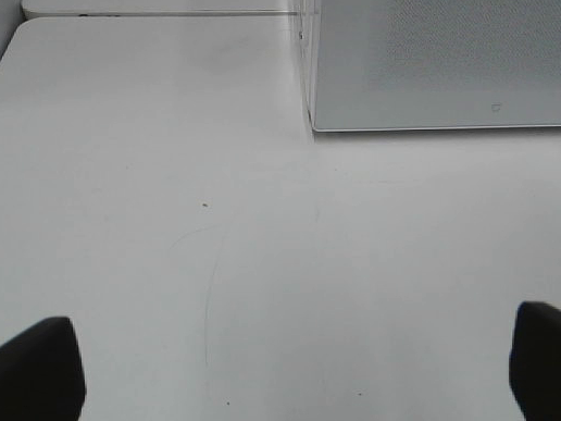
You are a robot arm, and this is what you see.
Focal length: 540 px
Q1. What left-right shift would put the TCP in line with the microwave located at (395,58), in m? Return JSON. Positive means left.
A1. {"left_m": -0.090}

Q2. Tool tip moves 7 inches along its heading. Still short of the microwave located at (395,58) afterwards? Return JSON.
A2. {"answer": true}

